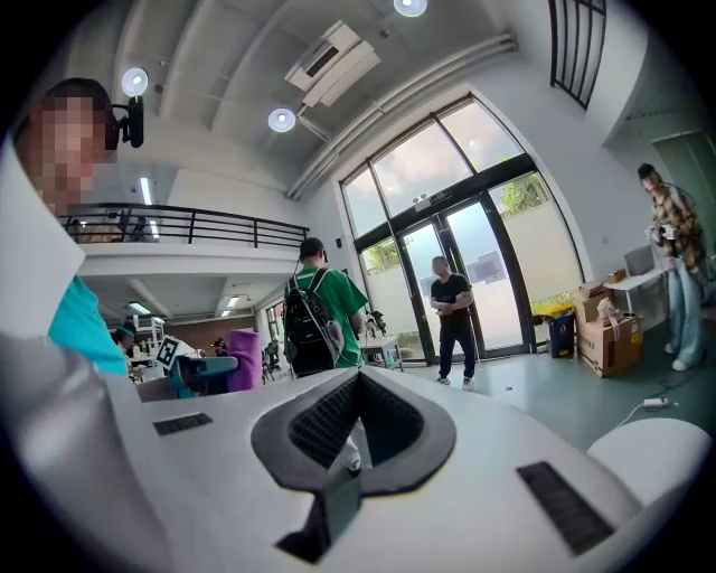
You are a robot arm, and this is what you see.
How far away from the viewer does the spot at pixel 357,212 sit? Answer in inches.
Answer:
That's 142.6 inches.
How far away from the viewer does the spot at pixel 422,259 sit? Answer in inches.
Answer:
That's 107.9 inches.
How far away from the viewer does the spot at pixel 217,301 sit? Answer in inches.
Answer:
That's 165.3 inches.
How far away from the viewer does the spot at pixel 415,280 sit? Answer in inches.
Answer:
That's 111.3 inches.
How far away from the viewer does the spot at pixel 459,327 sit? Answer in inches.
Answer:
That's 67.5 inches.
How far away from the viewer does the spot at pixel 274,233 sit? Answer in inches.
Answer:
That's 136.7 inches.
